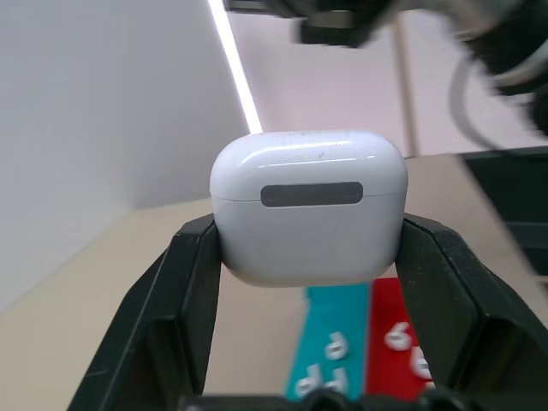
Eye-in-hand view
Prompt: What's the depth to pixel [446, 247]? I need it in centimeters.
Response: 7.4 centimeters

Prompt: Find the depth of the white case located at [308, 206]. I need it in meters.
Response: 0.085 meters

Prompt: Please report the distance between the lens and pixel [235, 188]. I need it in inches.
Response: 3.3 inches

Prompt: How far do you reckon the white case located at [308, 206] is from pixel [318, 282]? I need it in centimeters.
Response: 2.4 centimeters

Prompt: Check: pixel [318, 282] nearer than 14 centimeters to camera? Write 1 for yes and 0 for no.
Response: 1

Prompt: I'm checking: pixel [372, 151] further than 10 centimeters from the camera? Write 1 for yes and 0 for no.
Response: 0

